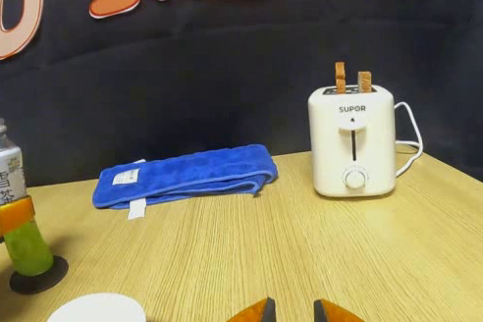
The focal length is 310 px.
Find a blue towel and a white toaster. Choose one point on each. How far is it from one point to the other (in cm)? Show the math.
Blue towel: pixel (233, 170), depth ~ 59.5 cm
White toaster: pixel (350, 116), depth ~ 43.1 cm
Gap in the image plane ~ 21.3 cm
Depth gap = 59.5 - 43.1 = 16.4 cm
Straight-line distance = sqrt(gap in the image plane**2 + depth gap**2) = sqrt(21.3**2 + 16.4**2) = 26.9 cm
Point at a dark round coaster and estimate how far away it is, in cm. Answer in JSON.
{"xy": [45, 281], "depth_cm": 28.5}
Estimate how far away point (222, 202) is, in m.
0.53
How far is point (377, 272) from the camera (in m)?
0.29
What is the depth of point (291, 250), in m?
0.35
